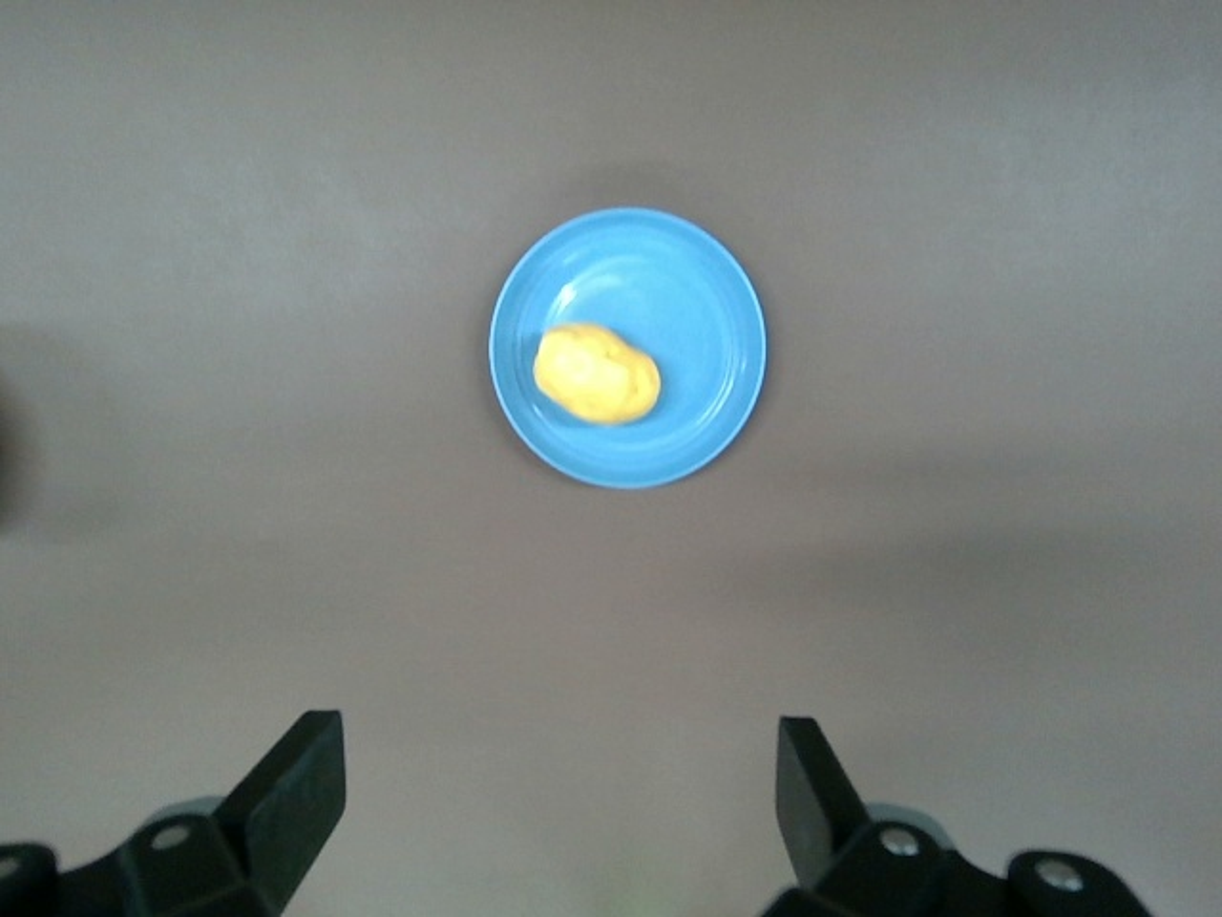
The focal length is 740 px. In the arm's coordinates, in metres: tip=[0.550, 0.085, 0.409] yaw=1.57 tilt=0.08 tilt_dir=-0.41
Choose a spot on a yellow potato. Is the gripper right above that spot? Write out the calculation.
Yellow potato: pixel (608, 383)
Going straight down, the gripper lands at: (612, 441)
Offset right in the picture ≈ -0.001 m
Offset up in the picture ≈ 0.047 m
Picture right, in the arm's axes = (cos(yaw), sin(yaw)) = (cos(1.57), sin(1.57)) = (0.001, 1.000)
Picture up, in the arm's axes = (-sin(yaw), cos(yaw)) = (-1.000, 0.001)
Move = offset right × picture right + offset up × picture up = -0.001 × (0.001, 1.000) + 0.047 × (-1.000, 0.001) = (-0.047, -0.001) m
Target = tip + move = (0.550, 0.085) + (-0.047, -0.001) = (0.503, 0.084) m
Length of the move = √((-0.047)² + (-0.001)²) = 0.047 m
Lined up (within 0.02 m)? 0.047 ≥ 0.02, so no
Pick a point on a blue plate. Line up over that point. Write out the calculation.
Blue plate: pixel (634, 272)
Going straight down, the gripper lands at: (612, 441)
Offset right in the picture ≈ 0.018 m
Offset up in the picture ≈ 0.124 m
Picture right, in the arm's axes = (cos(yaw), sin(yaw)) = (cos(1.57), sin(1.57)) = (0.001, 1.000)
Picture up, in the arm's axes = (-sin(yaw), cos(yaw)) = (-1.000, 0.001)
Move = offset right × picture right + offset up × picture up = 0.018 × (0.001, 1.000) + 0.124 × (-1.000, 0.001) = (-0.124, 0.018) m
Target = tip + move = (0.550, 0.085) + (-0.124, 0.018) = (0.426, 0.103) m
Length of the move = √((-0.124)² + 0.018²) = 0.125 m
Already lined up (within 0.02 m)? 0.125 ≥ 0.02, so no
